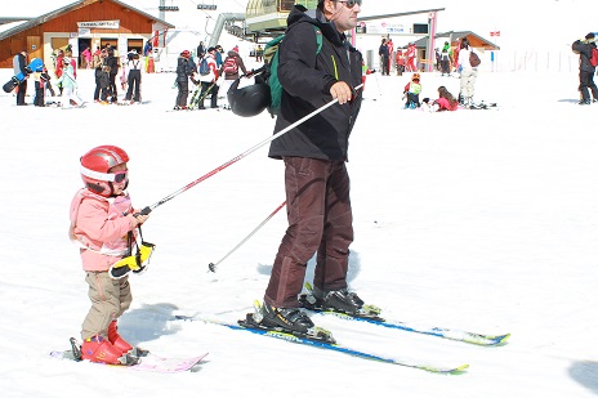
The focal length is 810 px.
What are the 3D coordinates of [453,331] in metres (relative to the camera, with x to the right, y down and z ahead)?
(0.91, 0.79, 4.89)

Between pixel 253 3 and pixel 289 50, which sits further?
pixel 253 3

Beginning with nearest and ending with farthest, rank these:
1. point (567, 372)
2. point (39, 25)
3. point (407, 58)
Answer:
point (567, 372)
point (407, 58)
point (39, 25)

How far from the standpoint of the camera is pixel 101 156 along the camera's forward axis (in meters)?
3.80

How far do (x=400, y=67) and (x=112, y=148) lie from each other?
1129 inches

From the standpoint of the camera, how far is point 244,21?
37544 mm

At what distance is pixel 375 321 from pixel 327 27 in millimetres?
1810

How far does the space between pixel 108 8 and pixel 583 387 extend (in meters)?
39.4

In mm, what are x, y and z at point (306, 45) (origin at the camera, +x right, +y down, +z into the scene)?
(38, -829, 4388)

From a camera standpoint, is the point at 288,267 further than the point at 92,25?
No

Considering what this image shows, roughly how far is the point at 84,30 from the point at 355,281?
36.7 m

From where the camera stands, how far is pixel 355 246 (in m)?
7.34

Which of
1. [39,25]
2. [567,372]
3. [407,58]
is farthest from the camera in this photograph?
[39,25]

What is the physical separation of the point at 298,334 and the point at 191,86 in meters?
23.3

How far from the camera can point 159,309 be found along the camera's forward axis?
5240mm

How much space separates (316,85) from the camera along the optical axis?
13.9 ft

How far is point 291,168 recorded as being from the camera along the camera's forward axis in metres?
4.54

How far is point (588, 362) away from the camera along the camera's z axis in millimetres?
4475

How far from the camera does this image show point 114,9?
40462mm

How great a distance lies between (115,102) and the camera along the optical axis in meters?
23.3

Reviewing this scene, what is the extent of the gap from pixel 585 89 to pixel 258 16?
57.8ft

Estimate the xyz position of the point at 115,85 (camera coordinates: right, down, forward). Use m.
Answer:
(-5.41, -3.34, 23.59)

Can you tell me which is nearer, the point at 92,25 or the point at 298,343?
the point at 298,343
